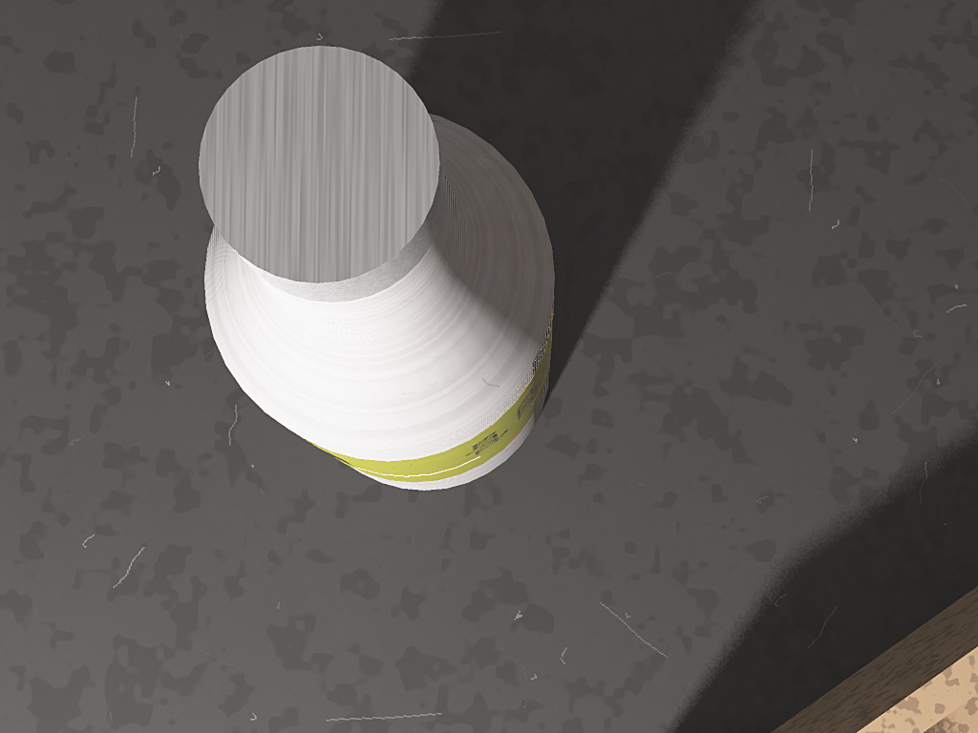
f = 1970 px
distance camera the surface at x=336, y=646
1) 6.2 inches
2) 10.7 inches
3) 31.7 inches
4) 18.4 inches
4) 18.4 inches
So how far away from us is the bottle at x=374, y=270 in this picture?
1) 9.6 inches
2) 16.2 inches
1) 9.6 inches
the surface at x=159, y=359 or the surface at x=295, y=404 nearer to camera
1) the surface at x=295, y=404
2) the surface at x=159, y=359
1) the surface at x=295, y=404
